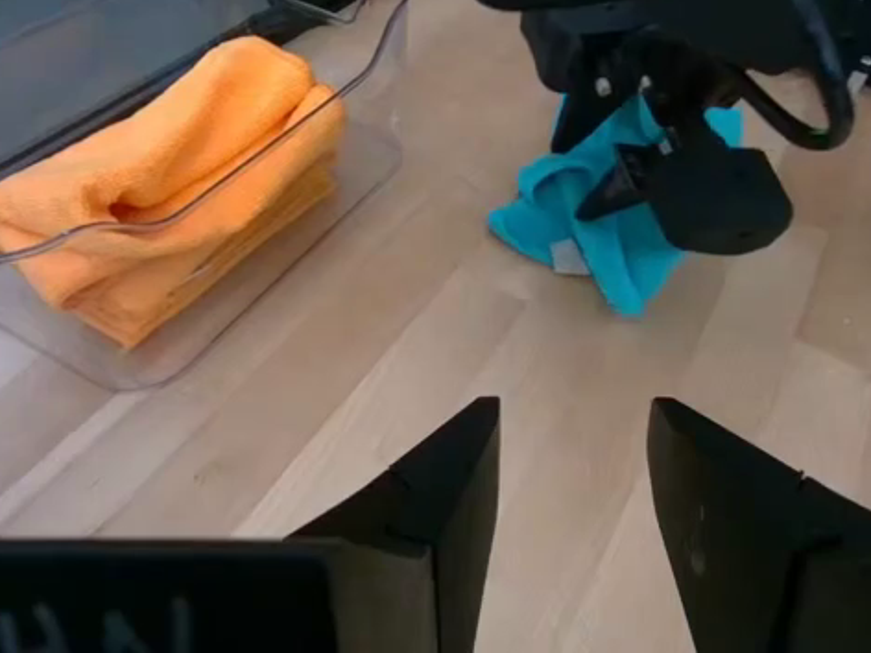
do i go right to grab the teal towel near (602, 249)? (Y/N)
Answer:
Y.
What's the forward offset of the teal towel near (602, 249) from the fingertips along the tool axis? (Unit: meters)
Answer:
About 0.231m.
